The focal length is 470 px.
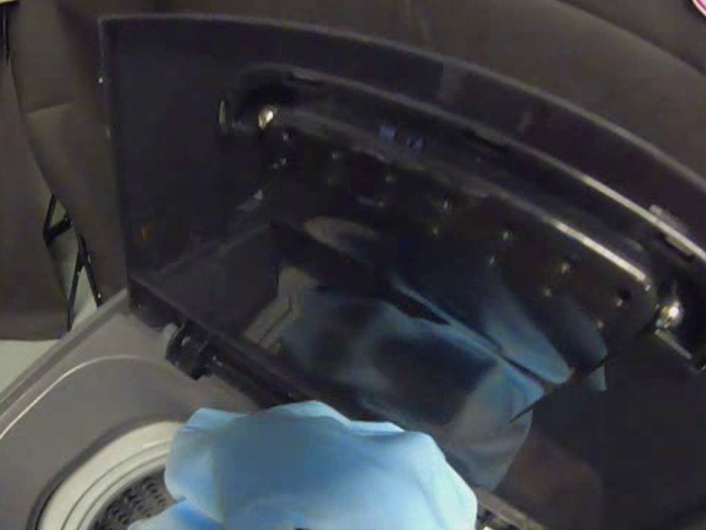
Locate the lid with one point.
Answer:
[432,234]

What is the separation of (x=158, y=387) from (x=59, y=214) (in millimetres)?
794

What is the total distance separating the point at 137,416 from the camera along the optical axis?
0.29m

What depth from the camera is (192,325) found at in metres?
0.28

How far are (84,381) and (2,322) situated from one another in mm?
944

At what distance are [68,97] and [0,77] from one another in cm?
14.4

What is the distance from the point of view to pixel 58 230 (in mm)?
885

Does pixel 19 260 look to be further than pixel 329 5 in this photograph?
Yes

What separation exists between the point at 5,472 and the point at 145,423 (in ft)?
0.36

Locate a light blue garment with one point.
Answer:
(324,480)

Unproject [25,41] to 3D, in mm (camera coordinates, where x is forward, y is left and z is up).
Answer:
(547, 489, 454)

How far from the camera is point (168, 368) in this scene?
0.915ft

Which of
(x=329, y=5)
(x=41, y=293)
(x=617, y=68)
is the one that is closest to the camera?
(x=617, y=68)

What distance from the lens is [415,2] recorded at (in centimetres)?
38.9

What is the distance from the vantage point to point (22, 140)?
27.38 inches

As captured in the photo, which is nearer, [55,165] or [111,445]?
[111,445]

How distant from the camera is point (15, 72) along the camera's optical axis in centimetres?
58.4

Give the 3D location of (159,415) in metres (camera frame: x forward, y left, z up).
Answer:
(0.291, 0.132, -0.117)

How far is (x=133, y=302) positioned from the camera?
0.29m
